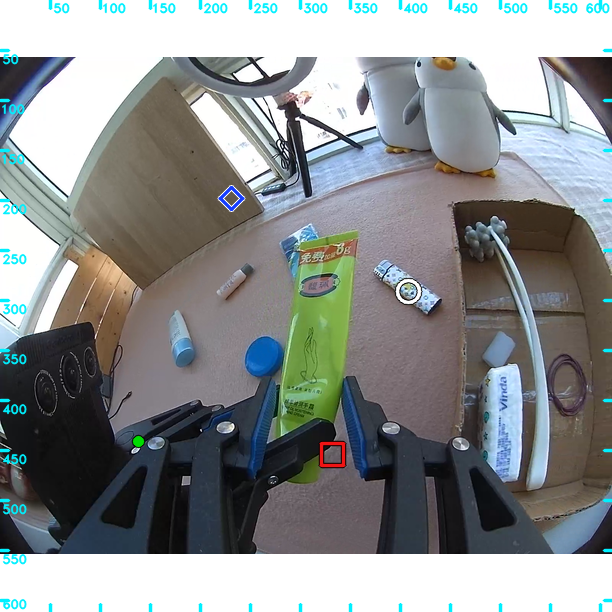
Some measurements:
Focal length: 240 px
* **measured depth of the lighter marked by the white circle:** 22 cm
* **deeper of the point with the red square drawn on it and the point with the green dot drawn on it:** the point with the red square drawn on it
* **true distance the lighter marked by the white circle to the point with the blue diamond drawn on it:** 41 cm
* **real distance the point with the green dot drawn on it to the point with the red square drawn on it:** 16 cm
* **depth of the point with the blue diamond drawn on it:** 44 cm
